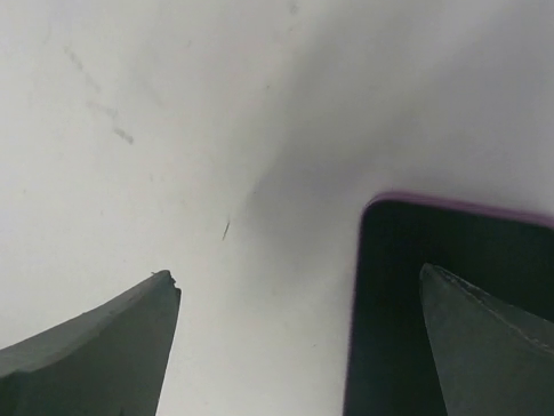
* **point <119, 191> depth from viewpoint (cm):** 23.6
* **depth of point <411, 310> (cm):** 16.7
* **farther from lens, point <170, 68> or point <45, 400>:** point <170, 68>
* **point <399, 14> distance to camera (cm):** 14.2
* **camera depth of point <75, 405> (cm):** 8.4
